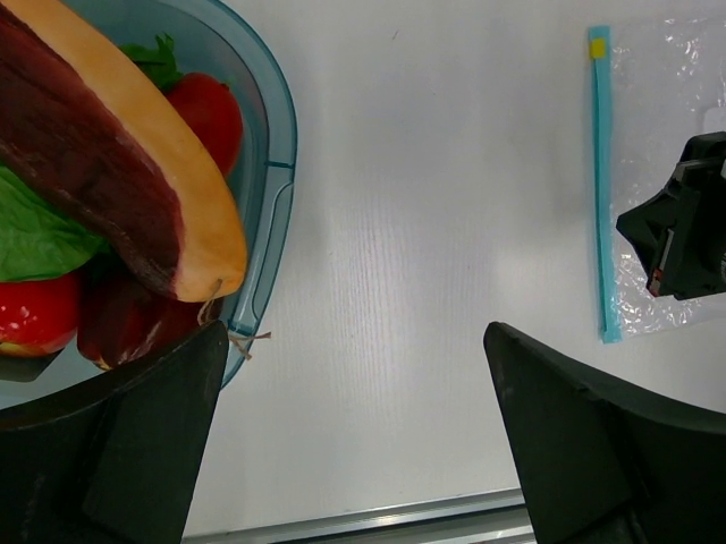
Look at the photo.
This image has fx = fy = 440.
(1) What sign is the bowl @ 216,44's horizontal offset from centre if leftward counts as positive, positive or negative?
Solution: positive
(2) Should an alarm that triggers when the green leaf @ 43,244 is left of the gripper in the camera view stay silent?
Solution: no
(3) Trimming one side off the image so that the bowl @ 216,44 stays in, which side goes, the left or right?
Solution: right
